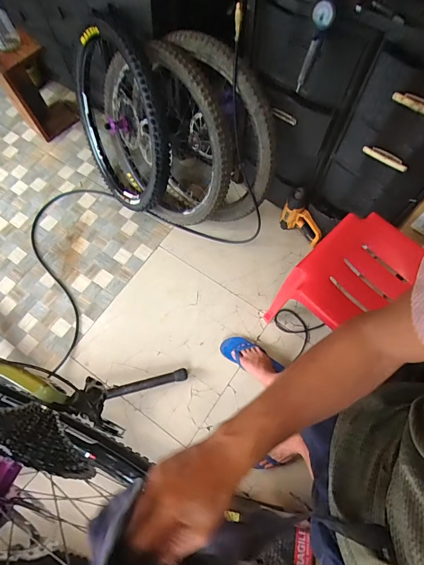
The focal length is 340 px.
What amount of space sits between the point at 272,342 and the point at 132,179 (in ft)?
3.157

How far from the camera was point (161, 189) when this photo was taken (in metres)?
1.281

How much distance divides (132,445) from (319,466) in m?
0.821

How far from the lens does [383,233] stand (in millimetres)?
1060

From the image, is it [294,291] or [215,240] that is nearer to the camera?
[294,291]

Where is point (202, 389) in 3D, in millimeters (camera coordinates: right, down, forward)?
(-36, 410, 1292)

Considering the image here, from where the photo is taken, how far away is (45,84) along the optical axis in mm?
1906

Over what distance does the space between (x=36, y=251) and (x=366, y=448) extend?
4.843 feet

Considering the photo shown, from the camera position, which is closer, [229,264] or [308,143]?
[308,143]

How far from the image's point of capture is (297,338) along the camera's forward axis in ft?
4.411

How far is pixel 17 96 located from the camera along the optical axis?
150.4 centimetres

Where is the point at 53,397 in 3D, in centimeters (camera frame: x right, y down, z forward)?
(-20.6, 14.9, 44.0)

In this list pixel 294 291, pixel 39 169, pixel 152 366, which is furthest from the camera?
pixel 39 169

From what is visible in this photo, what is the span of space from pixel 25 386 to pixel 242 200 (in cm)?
104.1

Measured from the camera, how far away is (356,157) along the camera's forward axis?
107.6 cm

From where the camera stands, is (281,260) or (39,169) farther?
(39,169)

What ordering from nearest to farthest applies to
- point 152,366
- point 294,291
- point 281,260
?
point 294,291, point 152,366, point 281,260

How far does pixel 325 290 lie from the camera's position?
100.0cm

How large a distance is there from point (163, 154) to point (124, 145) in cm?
38.5

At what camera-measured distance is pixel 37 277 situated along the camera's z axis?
1463 millimetres

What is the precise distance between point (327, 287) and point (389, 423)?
59.0 cm

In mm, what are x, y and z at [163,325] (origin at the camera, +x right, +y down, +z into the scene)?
(-199, 179, 1390)

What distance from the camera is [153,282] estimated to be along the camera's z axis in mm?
1450
